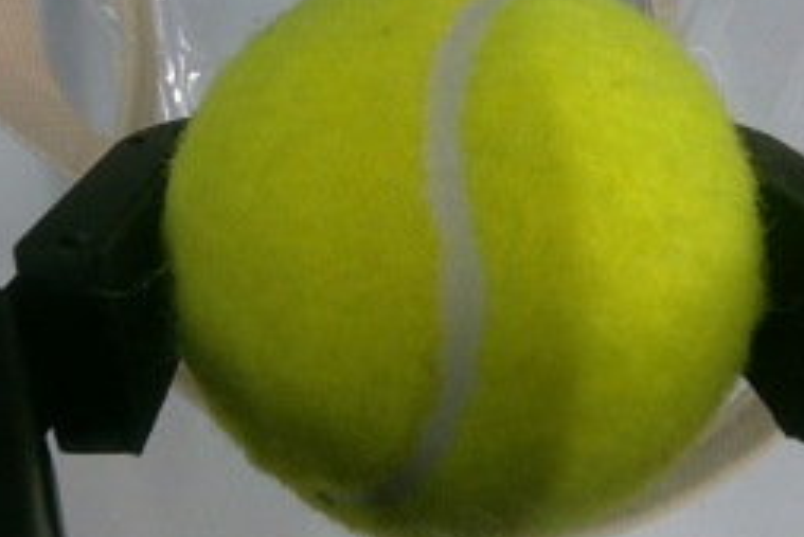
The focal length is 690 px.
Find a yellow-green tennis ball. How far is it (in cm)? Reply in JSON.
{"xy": [462, 224], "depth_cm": 6.2}
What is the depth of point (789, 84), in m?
0.321
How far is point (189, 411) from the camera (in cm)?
31.0
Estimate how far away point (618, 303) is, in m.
0.063
